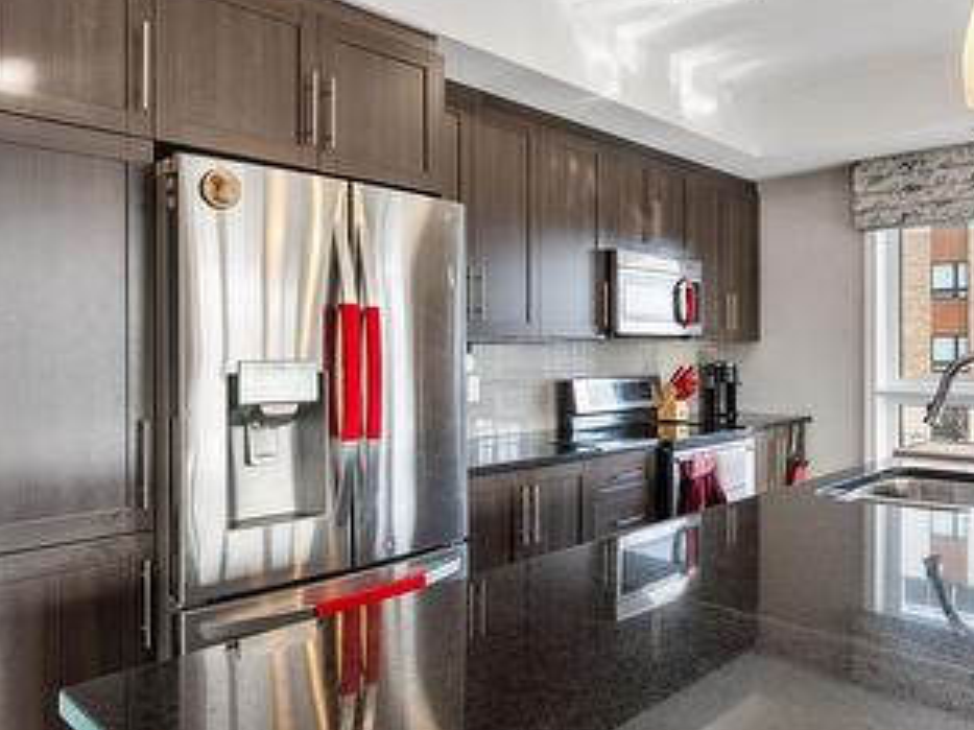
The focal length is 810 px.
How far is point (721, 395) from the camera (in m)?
4.578
